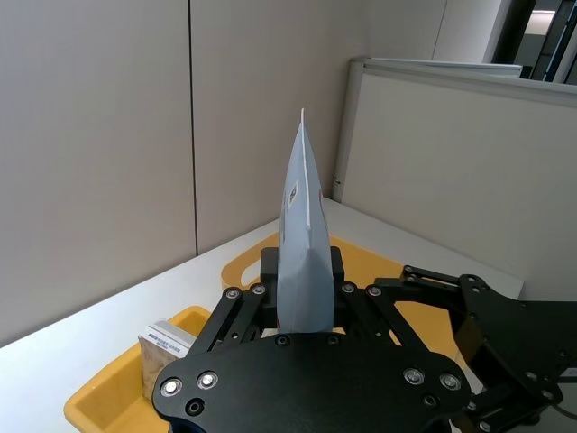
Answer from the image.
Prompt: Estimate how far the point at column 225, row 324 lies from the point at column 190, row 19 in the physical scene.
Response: 477 mm.

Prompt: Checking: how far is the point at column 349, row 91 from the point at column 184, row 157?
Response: 450 mm.

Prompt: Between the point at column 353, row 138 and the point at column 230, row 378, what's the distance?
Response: 814 mm.

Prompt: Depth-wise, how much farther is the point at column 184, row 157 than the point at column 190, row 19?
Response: 86 mm.

